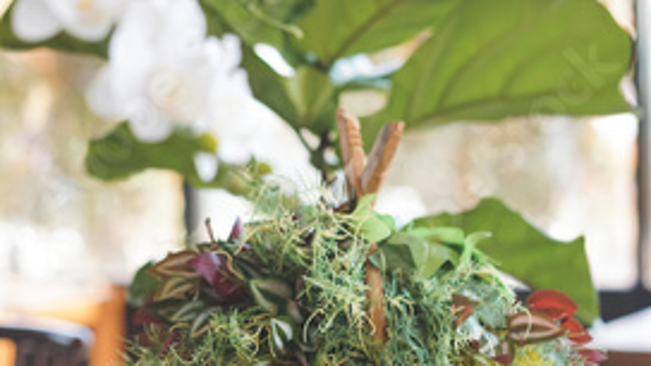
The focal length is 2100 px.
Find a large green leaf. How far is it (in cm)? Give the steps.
Location: (513, 63)
Edges: (393, 84), (630, 44)
Span in the image = √((630 − 393)² + (84 − 44)²) = 240 px
Real span ≈ 24.0 cm
Depth = focal length × real span / span in the image = 2100 × 24.0 / 240 = 210.0 cm
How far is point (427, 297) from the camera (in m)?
1.745
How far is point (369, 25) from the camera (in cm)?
208.6
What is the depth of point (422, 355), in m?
1.735
